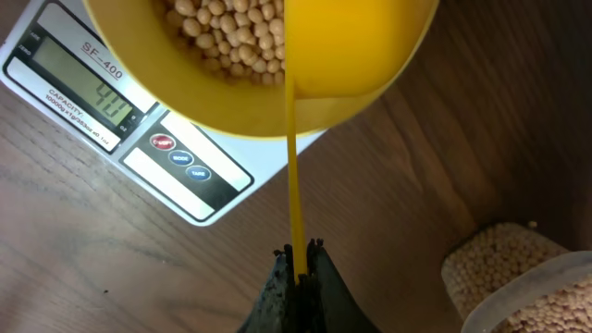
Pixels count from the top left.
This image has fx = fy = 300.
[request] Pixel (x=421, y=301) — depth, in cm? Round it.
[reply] 29 centimeters.
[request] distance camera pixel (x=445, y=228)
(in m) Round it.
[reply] 0.26 meters.
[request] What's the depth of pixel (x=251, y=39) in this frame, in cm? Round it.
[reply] 13 centimeters.
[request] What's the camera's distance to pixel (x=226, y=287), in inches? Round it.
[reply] 10 inches.
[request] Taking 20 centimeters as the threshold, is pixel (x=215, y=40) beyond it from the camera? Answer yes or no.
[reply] No.
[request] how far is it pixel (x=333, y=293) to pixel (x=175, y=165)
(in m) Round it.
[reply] 0.15 meters.
